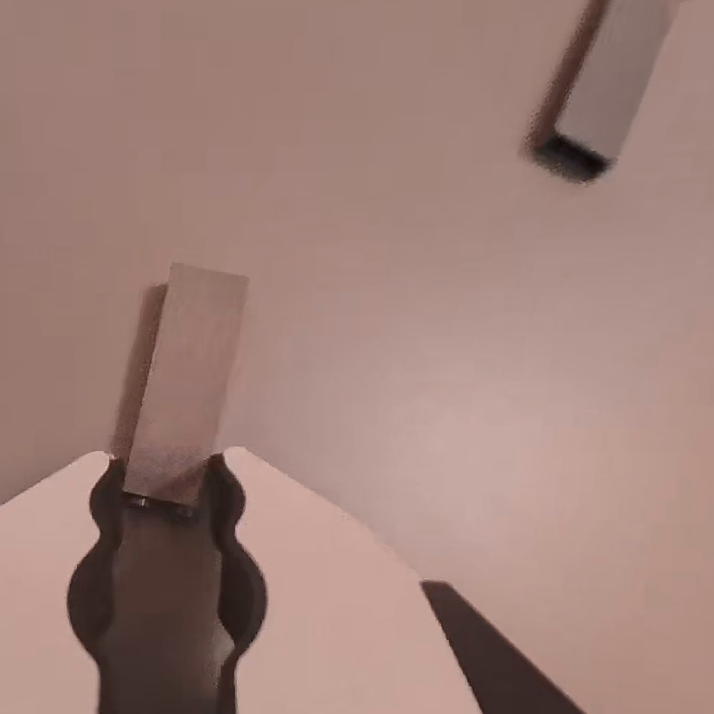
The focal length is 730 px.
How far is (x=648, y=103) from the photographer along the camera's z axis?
21.2 cm

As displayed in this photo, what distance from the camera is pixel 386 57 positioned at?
19.3 centimetres

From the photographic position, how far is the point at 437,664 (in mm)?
82

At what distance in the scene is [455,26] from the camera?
20.2 centimetres

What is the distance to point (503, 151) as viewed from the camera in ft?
0.641

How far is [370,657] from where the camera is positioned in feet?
0.267

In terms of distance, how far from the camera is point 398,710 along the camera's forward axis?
75 millimetres
